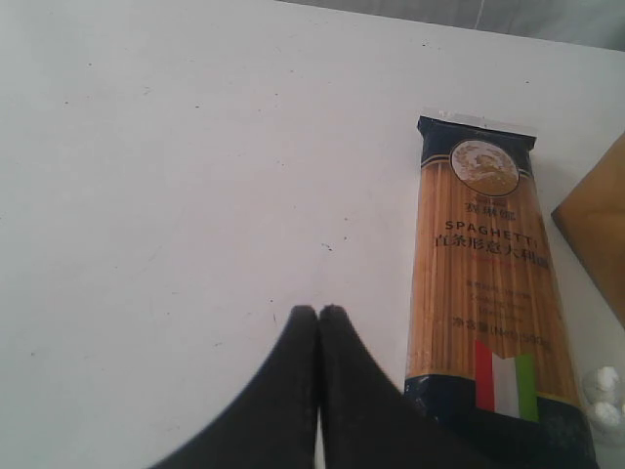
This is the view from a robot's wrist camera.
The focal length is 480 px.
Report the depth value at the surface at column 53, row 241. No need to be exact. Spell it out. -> thirty-two centimetres
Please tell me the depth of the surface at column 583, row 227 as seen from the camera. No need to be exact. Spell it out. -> thirty-four centimetres
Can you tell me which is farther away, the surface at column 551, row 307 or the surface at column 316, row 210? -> the surface at column 316, row 210
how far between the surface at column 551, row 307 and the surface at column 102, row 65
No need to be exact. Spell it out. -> forty-seven centimetres
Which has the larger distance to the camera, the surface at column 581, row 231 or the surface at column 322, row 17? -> the surface at column 322, row 17
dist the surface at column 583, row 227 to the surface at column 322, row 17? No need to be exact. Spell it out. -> forty-six centimetres
